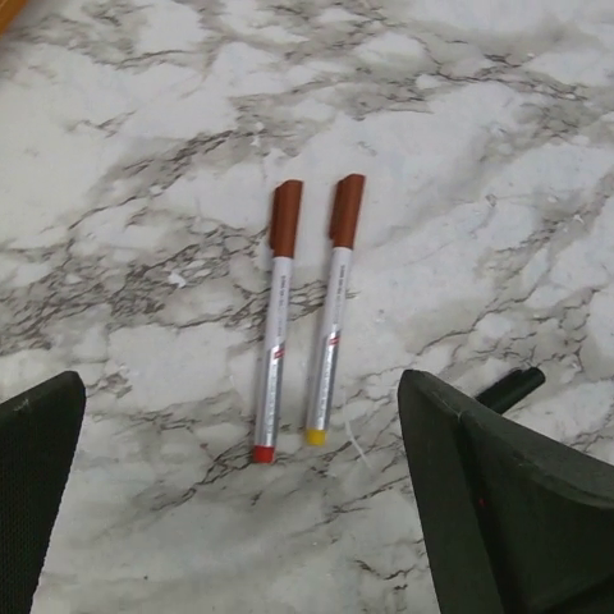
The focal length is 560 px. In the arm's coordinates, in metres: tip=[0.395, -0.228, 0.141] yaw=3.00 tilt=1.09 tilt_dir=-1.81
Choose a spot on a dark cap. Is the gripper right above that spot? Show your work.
Dark cap: at (508, 386)
Spot straight below the gripper: (199, 402)
Error right in the picture ≈ 0.161 m
Error up in the picture ≈ 0.010 m
Picture right, in the arm's axes = (cos(yaw), sin(yaw)) = (cos(3.00), sin(3.00)) = (-0.990, 0.141)
Picture up, in the arm's axes = (-sin(yaw), cos(yaw)) = (-0.141, -0.990)
Move = error right × picture right + error up × picture up = 0.161 × (-0.990, 0.141) + 0.010 × (-0.141, -0.990) = (-0.161, 0.013) m
Goal = tip + move = (0.395, -0.228) + (-0.161, 0.013) = (0.234, -0.215) m
Length of the move = √((-0.161)² + 0.013²) = 0.162 m
Lined up (within 0.02 m)? 0.162 ≥ 0.02, so no
